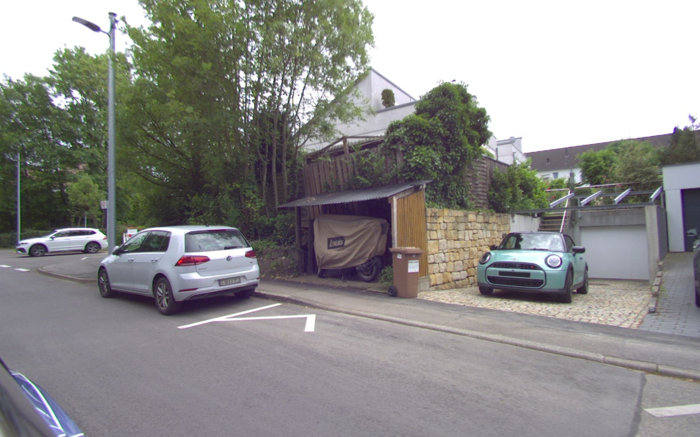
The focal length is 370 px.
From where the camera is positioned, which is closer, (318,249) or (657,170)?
(318,249)

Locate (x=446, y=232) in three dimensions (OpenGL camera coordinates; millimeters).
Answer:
(2302, -325, -9017)

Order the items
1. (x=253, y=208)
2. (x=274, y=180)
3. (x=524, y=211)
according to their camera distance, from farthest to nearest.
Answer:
(x=524, y=211), (x=274, y=180), (x=253, y=208)

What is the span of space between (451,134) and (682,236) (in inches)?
374

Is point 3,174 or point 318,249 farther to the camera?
point 3,174

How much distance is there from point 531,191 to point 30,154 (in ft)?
136

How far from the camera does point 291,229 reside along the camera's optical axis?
10615 mm

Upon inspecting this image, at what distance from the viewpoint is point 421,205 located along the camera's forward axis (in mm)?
8226

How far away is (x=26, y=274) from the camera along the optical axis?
40.9ft

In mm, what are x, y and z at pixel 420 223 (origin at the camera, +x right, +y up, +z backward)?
(1536, -110, -8155)

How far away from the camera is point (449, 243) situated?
9.07 m

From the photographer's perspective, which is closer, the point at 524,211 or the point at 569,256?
the point at 569,256

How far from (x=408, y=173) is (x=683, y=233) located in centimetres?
1056

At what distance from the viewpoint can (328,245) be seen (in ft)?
28.4

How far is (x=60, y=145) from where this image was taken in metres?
37.0

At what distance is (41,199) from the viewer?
106 ft

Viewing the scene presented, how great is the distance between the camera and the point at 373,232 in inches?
315

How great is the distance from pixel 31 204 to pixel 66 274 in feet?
105

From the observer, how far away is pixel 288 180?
11936 millimetres

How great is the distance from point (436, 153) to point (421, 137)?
586 mm

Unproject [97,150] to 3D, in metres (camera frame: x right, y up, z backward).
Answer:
(-22.74, 5.95, -33.20)

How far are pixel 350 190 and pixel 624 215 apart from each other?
40.0ft

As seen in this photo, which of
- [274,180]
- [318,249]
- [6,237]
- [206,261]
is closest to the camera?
[206,261]
